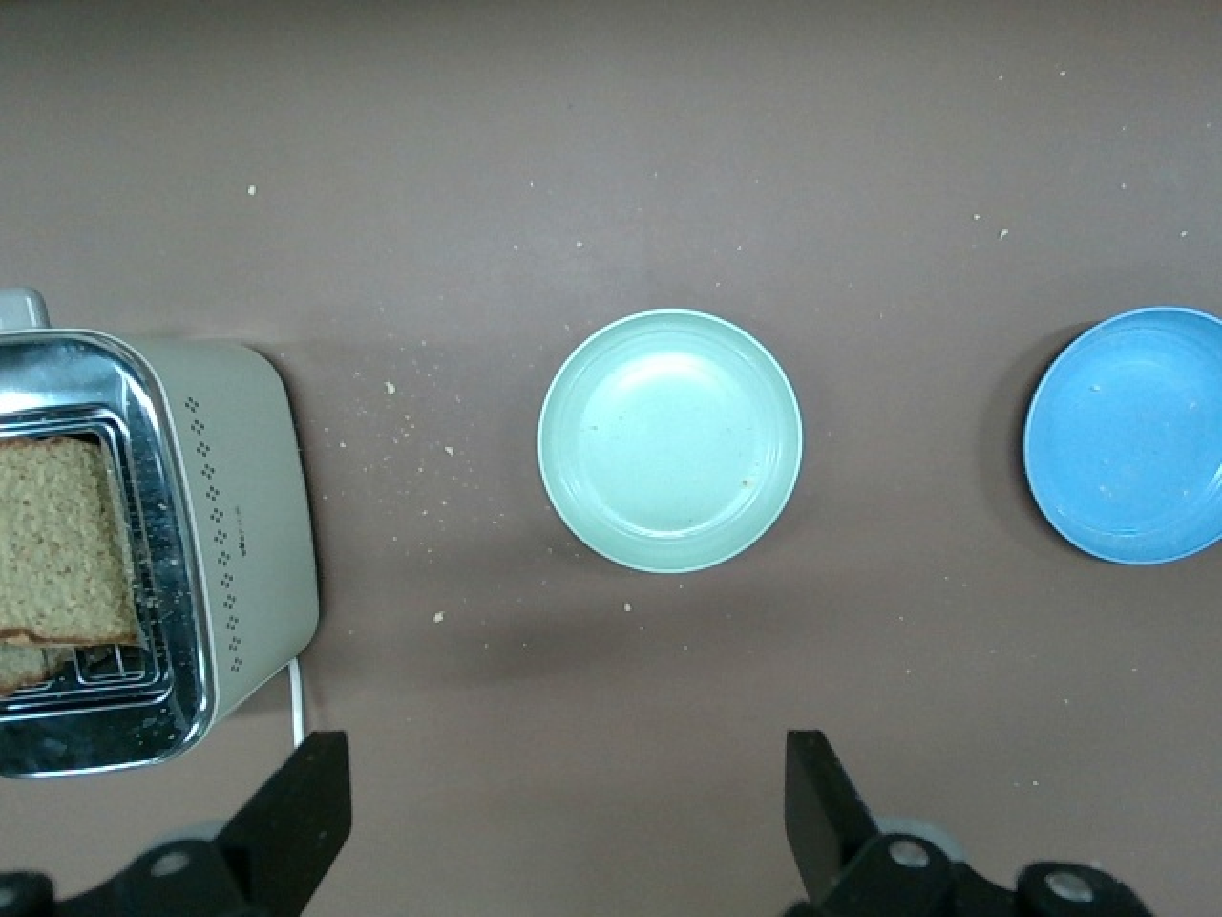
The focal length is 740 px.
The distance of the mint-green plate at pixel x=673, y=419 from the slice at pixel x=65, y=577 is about 392 millimeters.
